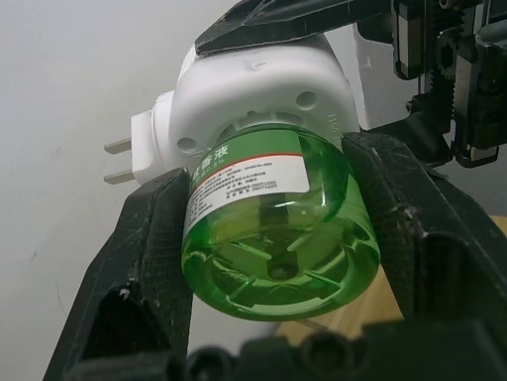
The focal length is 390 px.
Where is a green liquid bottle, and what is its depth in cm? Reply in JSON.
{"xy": [280, 246], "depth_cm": 7.7}
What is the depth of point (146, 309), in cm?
6.4
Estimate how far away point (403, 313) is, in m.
0.072
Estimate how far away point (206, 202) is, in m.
0.082
